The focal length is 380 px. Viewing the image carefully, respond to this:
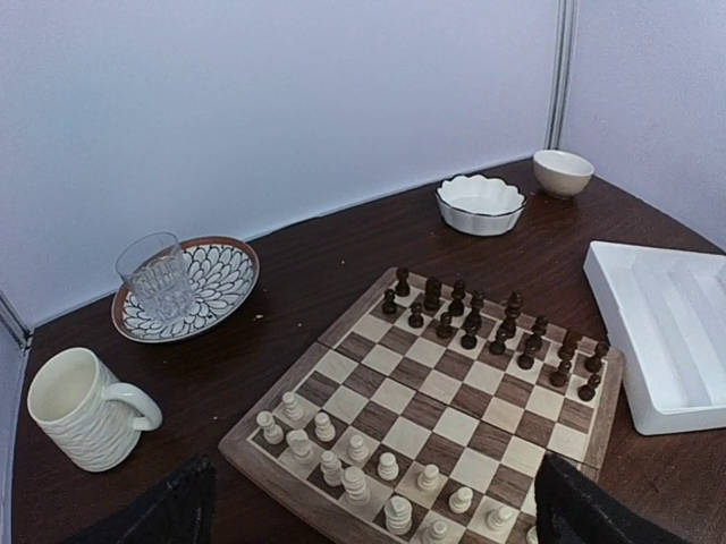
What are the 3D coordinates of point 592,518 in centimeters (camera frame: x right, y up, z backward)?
(4.7, -5.0, -6.2)

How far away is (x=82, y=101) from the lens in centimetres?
36.4

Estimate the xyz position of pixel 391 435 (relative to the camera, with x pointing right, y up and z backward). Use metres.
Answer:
(0.015, -0.123, -0.293)

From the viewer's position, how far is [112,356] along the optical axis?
1.310 ft

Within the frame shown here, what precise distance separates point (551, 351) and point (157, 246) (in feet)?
1.508

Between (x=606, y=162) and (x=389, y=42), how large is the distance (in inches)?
22.20

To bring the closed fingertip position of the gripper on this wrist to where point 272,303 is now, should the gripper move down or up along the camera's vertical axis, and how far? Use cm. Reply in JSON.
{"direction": "up", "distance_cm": 2.9}

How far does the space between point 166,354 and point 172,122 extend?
1.025 ft

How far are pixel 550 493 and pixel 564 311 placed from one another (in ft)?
1.266

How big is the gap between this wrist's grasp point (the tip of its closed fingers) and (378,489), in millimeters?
193

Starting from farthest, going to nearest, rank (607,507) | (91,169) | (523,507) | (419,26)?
(419,26) → (91,169) → (523,507) → (607,507)

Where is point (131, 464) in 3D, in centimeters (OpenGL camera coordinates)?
(-23.5, -17.5, -29.2)

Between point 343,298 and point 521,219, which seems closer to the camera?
point 343,298

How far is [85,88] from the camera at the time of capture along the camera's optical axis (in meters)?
0.358

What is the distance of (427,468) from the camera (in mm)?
244

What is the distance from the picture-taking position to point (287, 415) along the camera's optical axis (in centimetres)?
30.4

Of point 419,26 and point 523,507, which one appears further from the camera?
point 419,26

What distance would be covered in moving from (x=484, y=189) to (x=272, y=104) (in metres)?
0.367

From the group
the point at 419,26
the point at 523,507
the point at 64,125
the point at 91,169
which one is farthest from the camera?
the point at 419,26

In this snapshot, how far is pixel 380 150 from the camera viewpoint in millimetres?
641

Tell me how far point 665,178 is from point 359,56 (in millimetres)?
656

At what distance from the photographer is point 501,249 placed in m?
0.521

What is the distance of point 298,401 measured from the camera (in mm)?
322

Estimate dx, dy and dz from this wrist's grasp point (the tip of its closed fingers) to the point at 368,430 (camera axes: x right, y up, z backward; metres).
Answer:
(-0.005, -0.067, -0.205)

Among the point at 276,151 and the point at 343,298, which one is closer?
the point at 343,298

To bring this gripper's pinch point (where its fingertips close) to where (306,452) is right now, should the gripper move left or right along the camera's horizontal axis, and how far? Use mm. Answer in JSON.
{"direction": "left", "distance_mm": 51}

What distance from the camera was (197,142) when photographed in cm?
48.4
